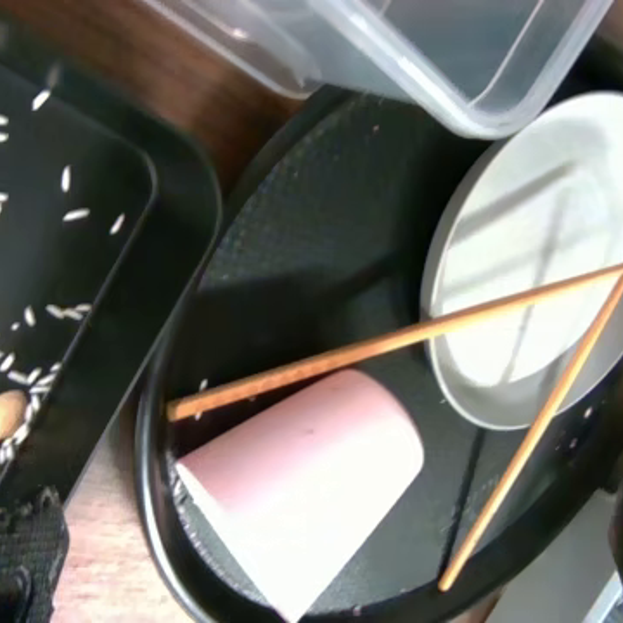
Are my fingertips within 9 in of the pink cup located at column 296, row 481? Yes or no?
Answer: Yes
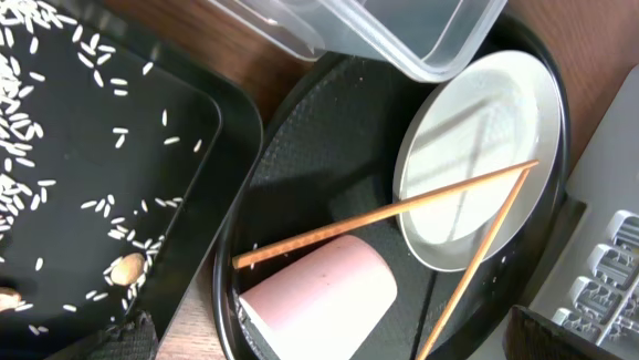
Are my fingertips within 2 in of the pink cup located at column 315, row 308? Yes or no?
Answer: No
